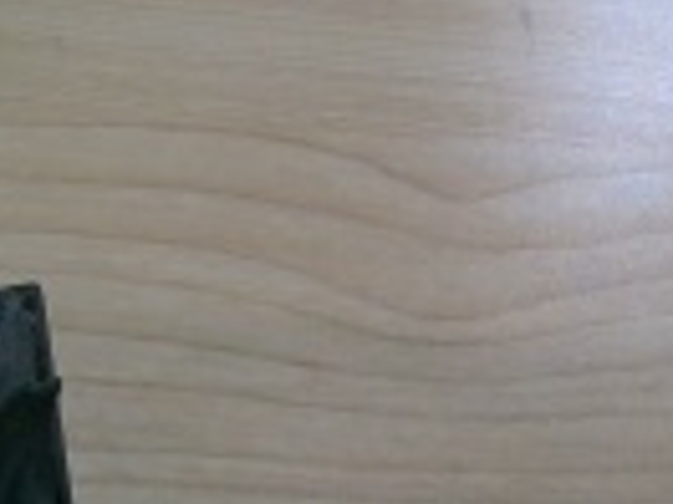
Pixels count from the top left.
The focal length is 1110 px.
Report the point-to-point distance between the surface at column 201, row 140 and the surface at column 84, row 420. About 2.1 in apart.
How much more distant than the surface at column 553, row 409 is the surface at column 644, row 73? 2.0 in, approximately.
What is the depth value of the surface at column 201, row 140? I'd estimate 6.8 in.
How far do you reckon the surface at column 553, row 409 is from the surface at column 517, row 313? The distance is about 0.7 in.
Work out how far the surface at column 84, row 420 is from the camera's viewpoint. About 5.3 in from the camera.
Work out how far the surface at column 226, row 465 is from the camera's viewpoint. About 5.2 in from the camera.
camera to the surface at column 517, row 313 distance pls About 5.8 in from the camera.
